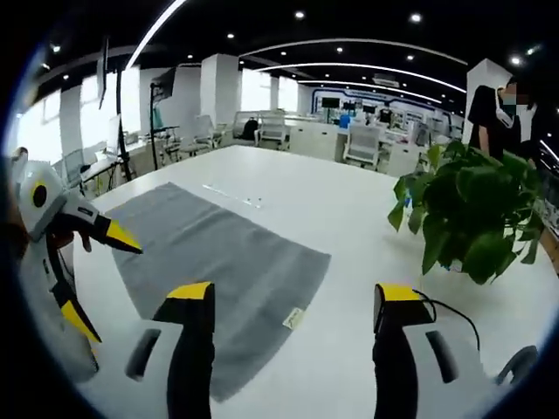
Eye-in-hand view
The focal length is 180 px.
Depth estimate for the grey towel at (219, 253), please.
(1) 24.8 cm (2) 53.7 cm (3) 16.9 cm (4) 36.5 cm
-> 4
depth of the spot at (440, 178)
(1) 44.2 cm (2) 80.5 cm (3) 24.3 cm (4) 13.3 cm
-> 3
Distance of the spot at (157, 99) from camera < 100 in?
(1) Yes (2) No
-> 1
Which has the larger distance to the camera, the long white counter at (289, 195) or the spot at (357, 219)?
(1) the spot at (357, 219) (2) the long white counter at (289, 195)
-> 2
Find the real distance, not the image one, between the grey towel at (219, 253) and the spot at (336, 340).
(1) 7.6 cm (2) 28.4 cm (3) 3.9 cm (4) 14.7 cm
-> 2
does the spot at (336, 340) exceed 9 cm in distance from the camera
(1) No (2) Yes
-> 2
